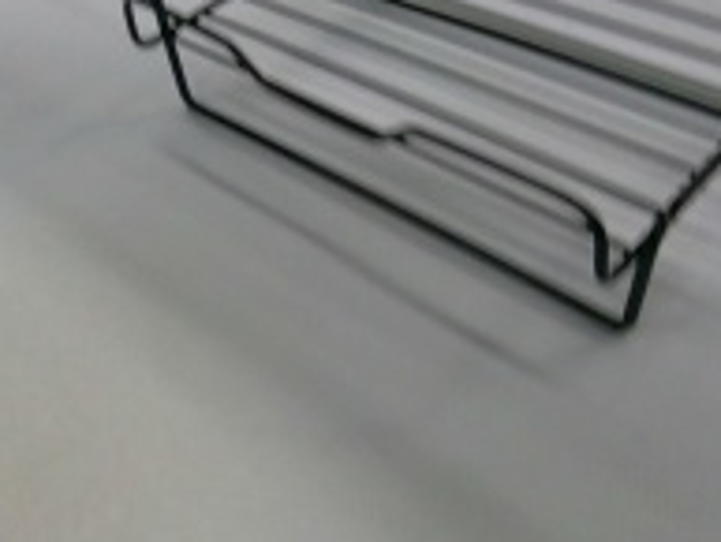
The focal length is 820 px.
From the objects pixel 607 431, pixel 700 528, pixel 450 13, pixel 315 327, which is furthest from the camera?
pixel 450 13

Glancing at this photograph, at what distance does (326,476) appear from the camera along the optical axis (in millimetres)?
211

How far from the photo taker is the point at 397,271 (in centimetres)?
26.1

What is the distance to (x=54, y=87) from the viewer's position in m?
0.355

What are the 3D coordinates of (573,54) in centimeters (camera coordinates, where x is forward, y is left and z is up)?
(33.5, -8.3, 8.5)

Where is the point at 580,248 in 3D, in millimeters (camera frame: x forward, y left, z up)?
(262, -69, 7)

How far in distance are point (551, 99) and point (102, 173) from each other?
0.564 feet

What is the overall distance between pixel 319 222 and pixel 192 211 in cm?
4.7

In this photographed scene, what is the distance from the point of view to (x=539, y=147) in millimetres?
298

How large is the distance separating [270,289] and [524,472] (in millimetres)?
99

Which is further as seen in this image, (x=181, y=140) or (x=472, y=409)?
(x=181, y=140)

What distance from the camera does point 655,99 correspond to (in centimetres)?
31.0

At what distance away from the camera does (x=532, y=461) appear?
0.689 ft

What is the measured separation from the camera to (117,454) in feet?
0.722

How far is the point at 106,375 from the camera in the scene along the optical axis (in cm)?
24.0

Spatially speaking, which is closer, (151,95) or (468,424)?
(468,424)

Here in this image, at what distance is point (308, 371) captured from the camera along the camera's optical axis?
23.6cm

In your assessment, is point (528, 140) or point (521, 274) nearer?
point (521, 274)

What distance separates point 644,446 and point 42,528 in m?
0.159

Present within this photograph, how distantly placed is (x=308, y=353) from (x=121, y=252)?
3.26 inches

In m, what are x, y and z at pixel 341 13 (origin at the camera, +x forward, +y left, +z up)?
(0.373, 0.009, 0.114)

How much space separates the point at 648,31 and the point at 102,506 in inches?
10.83

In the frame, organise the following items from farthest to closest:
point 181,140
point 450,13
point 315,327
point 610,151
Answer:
point 450,13
point 181,140
point 610,151
point 315,327
